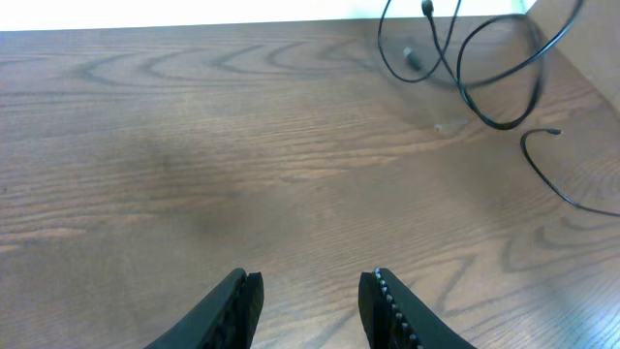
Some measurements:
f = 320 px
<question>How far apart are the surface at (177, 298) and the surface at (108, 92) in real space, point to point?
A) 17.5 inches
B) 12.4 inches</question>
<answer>B</answer>
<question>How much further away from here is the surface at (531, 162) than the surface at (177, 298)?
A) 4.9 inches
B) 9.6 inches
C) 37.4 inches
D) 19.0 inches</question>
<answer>B</answer>
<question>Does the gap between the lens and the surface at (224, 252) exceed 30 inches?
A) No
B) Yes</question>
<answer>A</answer>
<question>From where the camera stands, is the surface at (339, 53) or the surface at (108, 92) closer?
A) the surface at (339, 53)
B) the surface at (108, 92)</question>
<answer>B</answer>
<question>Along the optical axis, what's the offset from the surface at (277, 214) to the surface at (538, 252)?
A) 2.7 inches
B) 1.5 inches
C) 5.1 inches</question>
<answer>A</answer>
